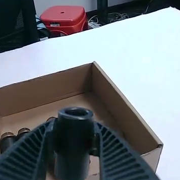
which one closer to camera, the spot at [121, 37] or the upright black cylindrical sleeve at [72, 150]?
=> upright black cylindrical sleeve at [72, 150]
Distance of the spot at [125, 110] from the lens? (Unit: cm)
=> 25.3
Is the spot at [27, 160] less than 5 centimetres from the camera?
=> No
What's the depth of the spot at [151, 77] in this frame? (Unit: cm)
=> 35.5
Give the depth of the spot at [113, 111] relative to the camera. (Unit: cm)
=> 28.5
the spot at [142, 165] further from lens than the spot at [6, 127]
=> No
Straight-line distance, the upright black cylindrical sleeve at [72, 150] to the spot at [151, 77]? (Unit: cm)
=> 26.0
